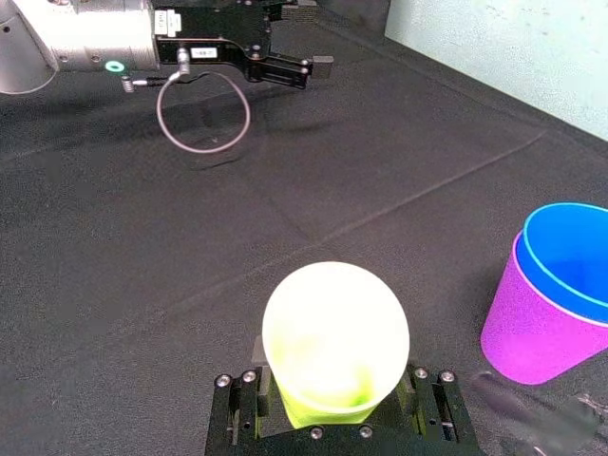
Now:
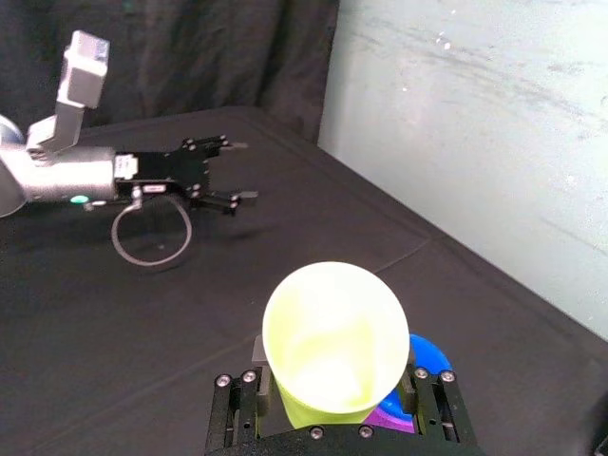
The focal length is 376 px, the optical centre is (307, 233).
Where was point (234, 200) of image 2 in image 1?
[304, 65]
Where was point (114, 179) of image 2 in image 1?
[154, 36]
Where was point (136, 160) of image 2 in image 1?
[179, 16]
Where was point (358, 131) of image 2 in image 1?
[430, 32]
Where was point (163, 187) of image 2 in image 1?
[215, 51]
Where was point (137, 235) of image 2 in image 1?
[188, 129]
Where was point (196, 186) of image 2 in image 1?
[255, 47]
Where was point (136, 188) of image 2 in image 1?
[181, 51]
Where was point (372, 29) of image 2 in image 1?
out of view
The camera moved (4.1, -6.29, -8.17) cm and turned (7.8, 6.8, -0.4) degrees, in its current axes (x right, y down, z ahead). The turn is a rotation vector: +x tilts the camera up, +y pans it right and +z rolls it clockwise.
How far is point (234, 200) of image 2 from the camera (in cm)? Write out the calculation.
In image 1: (304, 65)
Lens distortion: small
Corrected for the turn = (304, 65) rotated by (-7.8, -6.8, 0.4) degrees = (261, 122)
Disparity in y = 122 - 200 = -78 px
Pixels from centre = 122 - 233 = -111 px
Depth = (focal length * move down - pixels from centre * move ahead) / disparity = (376 * (-6.29) - (-111) * (-8.17)) / (-78) = (-2365.04 - 906.87) / (-78) = -3271.91 / (-78) = 41.9 cm
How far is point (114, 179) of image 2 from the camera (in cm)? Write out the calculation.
In image 1: (154, 36)
Lens distortion: small
Corrected for the turn = (154, 36) rotated by (-7.8, -6.8, 0.4) degrees = (112, 87)
Disparity in y = 87 - 179 = -92 px
Pixels from centre = 87 - 233 = -146 px
Depth = (focal length * move down - pixels from centre * move ahead) / disparity = (376 * (-6.29) - (-146) * (-8.17)) / (-92) = (-2365.04 - 1192.82) / (-92) = -3557.86 / (-92) = 38.7 cm
